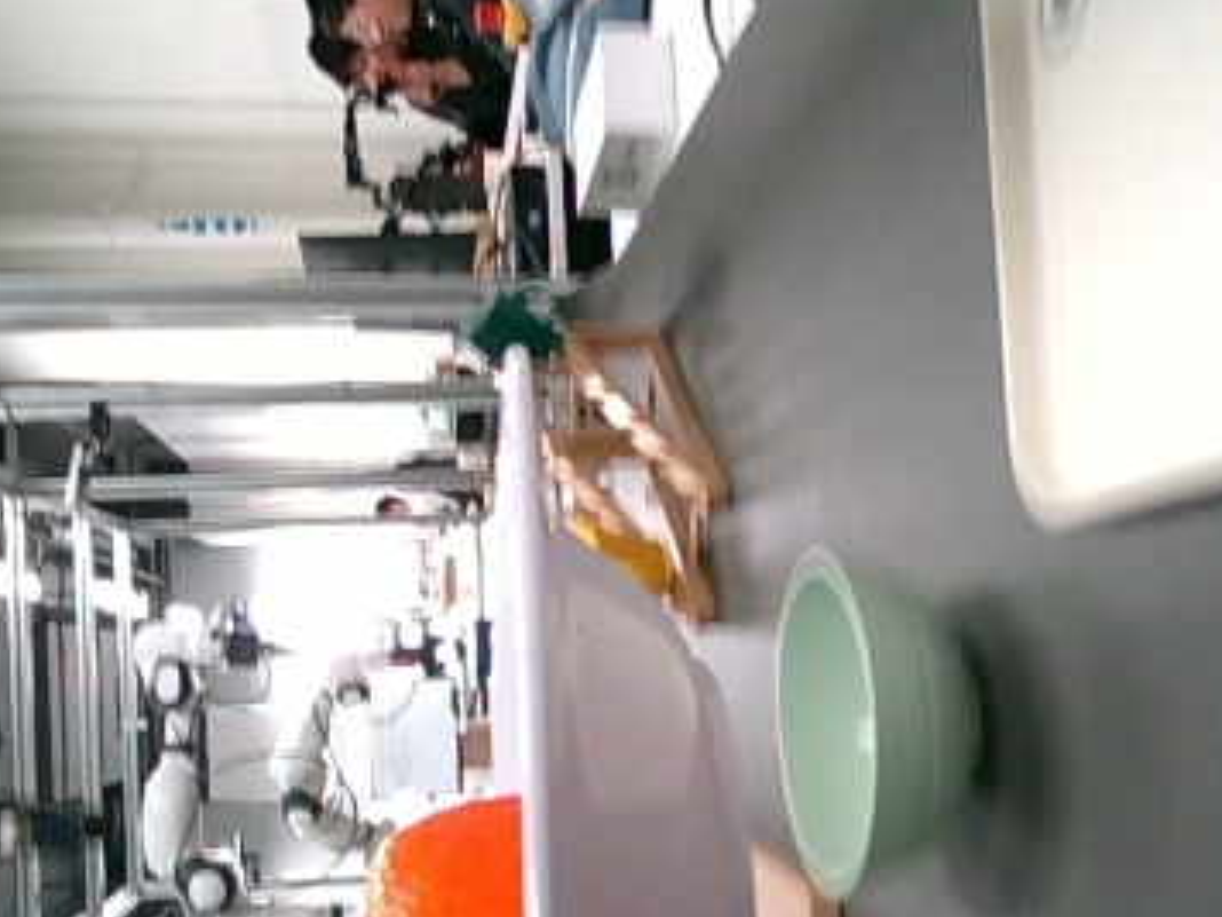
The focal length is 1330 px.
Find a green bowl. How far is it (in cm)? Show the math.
Position in the image: (866, 664)
Endpoints: (870, 571), (887, 866)
Apparent size = √((887 - 870)² + (866 - 571)²) = 295 px
Physical size ≈ 11.2 cm
Depth = focal length · physical size / apparent size = 1330 · 11.2 / 295 = 50.5 cm
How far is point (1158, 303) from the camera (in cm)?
37.8
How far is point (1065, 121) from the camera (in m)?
0.43
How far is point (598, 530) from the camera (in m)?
1.01
